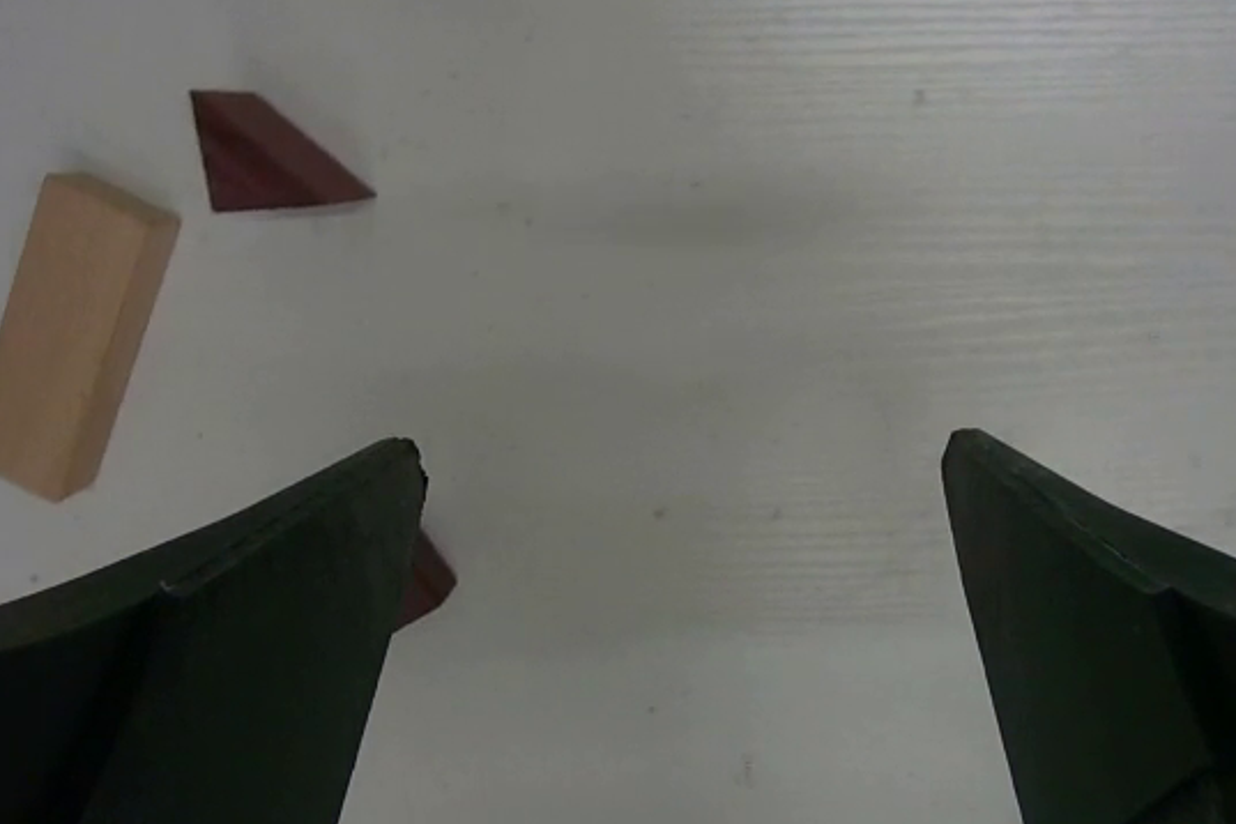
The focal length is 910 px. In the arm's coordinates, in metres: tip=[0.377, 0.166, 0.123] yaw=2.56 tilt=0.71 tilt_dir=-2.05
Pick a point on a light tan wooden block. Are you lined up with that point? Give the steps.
Light tan wooden block: at (97, 247)
Where the gripper would land, going straight down: (725, 349)
Error right in the image ~ -0.161 m
Error up in the image ~ 0.030 m
Image right, in the arm's axes = (cos(yaw), sin(yaw)) = (cos(2.56), sin(2.56)) = (-0.836, 0.549)
Image up, in the arm's axes = (-sin(yaw), cos(yaw)) = (-0.549, -0.836)
Move = error right * image right + error up * image up = -0.161 * (-0.836, 0.549) + 0.030 * (-0.549, -0.836) = (0.118, -0.113) m
New position = tip + move = (0.377, 0.166) + (0.118, -0.113) = (0.495, 0.053) m
Length of the move = sqrt(0.118**2 + (-0.113)**2) = 0.163 m
Lined up (within 0.02 m)? 0.163 >= 0.02, so no
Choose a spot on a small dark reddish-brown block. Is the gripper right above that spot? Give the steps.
Small dark reddish-brown block: at (261, 162)
Where the gripper would land, going straight down: (725, 349)
Error right in the image ~ -0.105 m
Error up in the image ~ 0.051 m
Image right, in the arm's axes = (cos(yaw), sin(yaw)) = (cos(2.56), sin(2.56)) = (-0.836, 0.549)
Image up, in the arm's axes = (-sin(yaw), cos(yaw)) = (-0.549, -0.836)
Move = error right * image right + error up * image up = -0.105 * (-0.836, 0.549) + 0.051 * (-0.549, -0.836) = (0.060, -0.100) m
New position = tip + move = (0.377, 0.166) + (0.060, -0.100) = (0.437, 0.066) m
Length of the move = sqrt(0.060**2 + (-0.100)**2) = 0.117 m
Lined up (within 0.02 m)? 0.117 >= 0.02, so no
